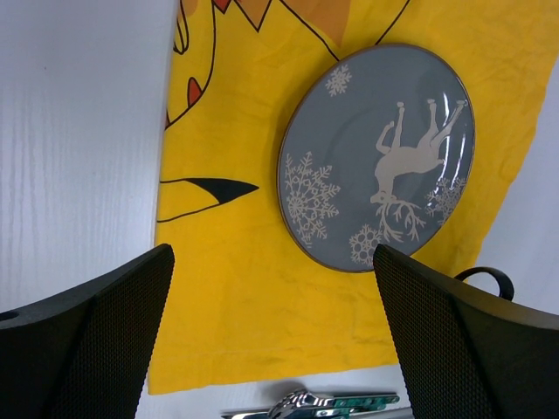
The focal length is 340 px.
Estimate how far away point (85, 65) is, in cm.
22.8
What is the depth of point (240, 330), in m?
0.34
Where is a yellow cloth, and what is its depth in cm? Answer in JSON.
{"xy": [255, 312], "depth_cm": 34.1}
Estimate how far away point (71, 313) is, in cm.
7.8
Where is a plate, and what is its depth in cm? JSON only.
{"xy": [377, 153], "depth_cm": 32.3}
